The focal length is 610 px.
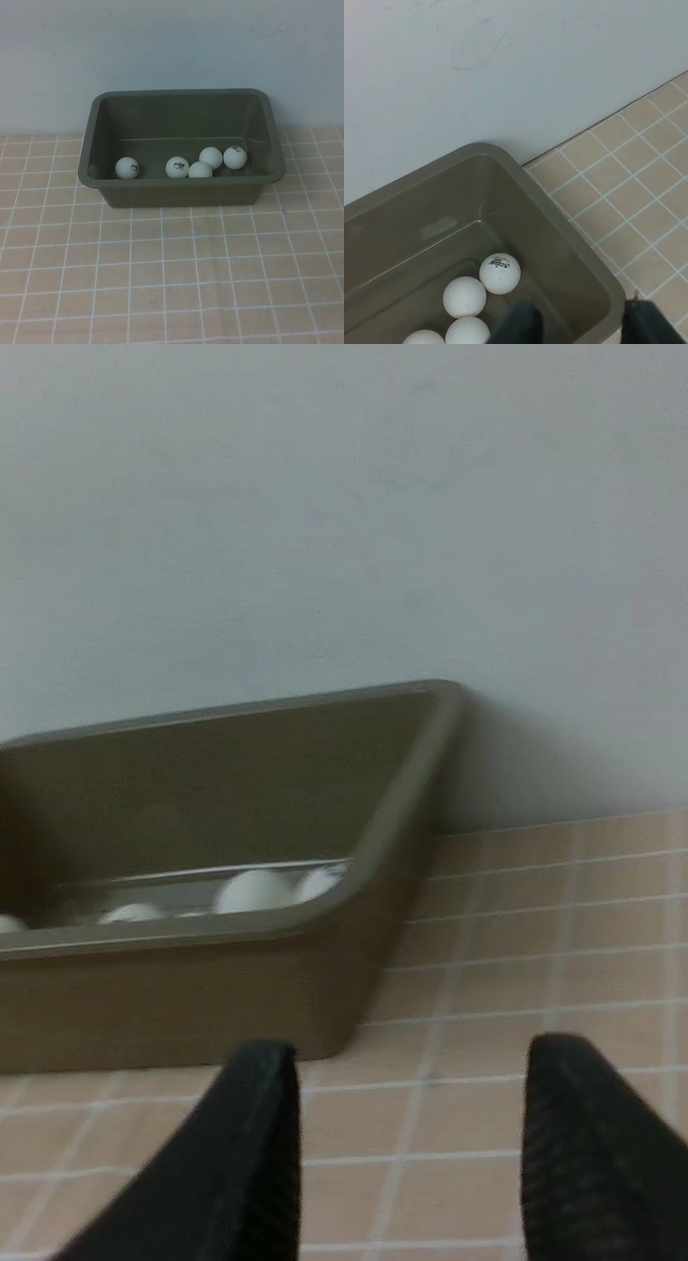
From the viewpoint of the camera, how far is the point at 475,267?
2.028 feet

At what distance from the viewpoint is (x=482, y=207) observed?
0.636 meters

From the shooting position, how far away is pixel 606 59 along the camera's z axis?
647 mm

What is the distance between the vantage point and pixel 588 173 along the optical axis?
69.5 cm

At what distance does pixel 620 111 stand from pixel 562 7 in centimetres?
24.4

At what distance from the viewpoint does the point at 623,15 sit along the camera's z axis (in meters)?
0.607

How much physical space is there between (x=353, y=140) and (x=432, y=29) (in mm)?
110

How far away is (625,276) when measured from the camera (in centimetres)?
62.4

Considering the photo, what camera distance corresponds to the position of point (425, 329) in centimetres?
55.7

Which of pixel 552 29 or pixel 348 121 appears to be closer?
pixel 348 121

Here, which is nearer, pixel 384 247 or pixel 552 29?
pixel 552 29

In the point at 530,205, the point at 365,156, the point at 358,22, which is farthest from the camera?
the point at 530,205

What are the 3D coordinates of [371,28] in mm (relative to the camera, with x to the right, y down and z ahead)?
(-96, -96, 425)

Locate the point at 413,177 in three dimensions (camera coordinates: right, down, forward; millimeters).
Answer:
(-94, 5, 570)

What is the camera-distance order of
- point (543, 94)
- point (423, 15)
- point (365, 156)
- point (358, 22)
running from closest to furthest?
point (358, 22) < point (423, 15) < point (365, 156) < point (543, 94)

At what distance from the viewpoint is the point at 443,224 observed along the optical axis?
624mm

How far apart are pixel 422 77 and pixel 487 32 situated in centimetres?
6.4

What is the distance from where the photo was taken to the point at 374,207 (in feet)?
1.803

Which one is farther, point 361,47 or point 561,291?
point 561,291

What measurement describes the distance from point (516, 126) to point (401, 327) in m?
0.226

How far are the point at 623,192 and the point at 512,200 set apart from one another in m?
0.155

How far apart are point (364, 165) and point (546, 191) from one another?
0.222 metres

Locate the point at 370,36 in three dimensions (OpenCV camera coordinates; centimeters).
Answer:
(-9.8, -9.2, 42.9)
